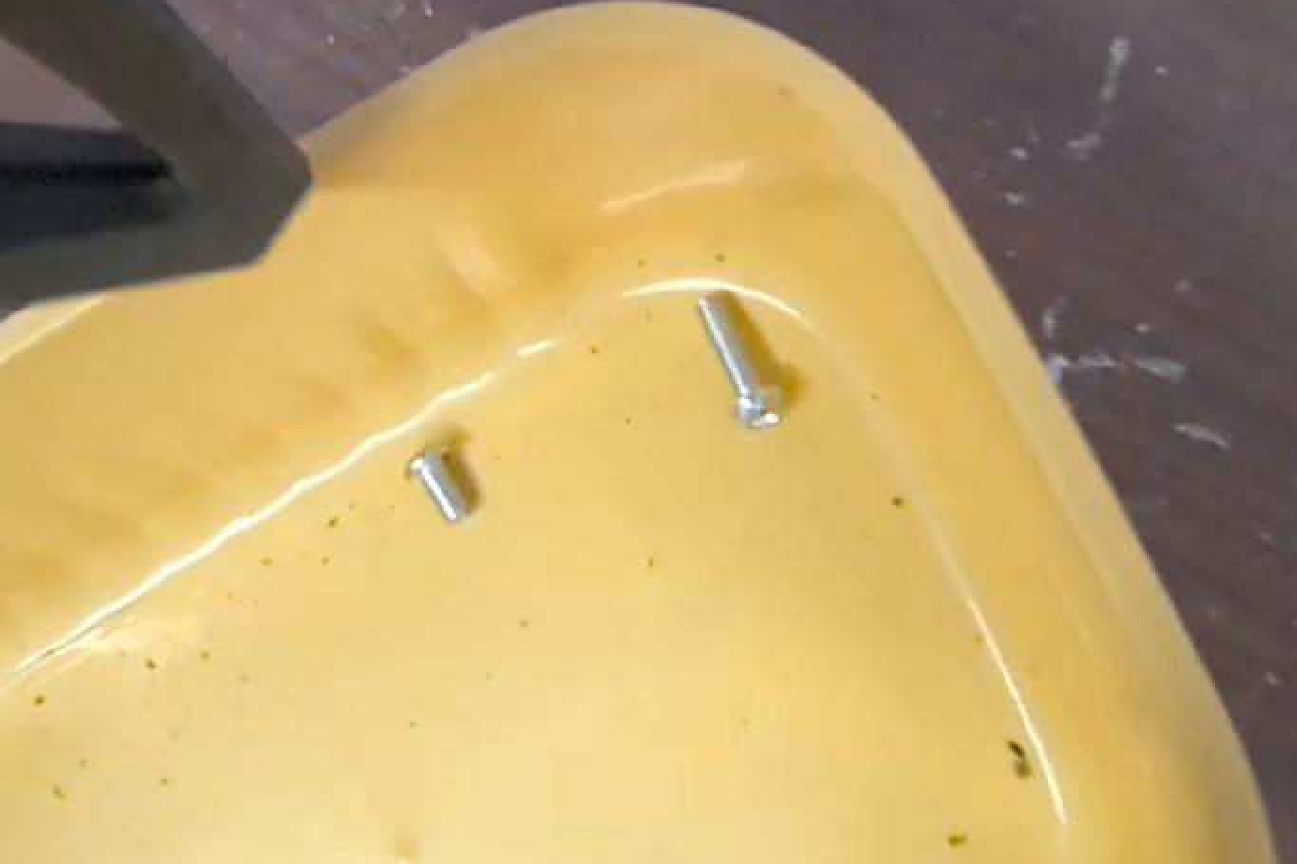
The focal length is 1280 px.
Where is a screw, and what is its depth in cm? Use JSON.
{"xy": [726, 319], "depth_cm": 22.4}
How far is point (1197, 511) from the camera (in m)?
0.20
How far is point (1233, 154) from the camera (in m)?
0.21
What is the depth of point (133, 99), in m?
0.12
